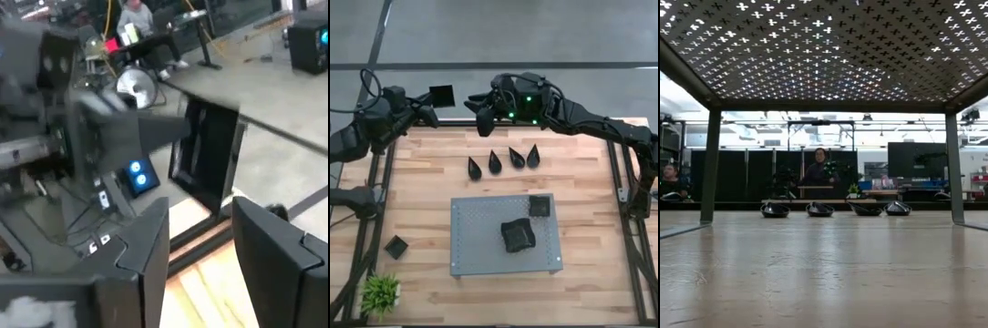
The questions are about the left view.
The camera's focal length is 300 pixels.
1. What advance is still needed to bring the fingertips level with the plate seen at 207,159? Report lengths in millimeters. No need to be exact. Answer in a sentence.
Moving straight along its axis, the tool tip reaches the level of the plate seen at 207,159 after 84 mm.
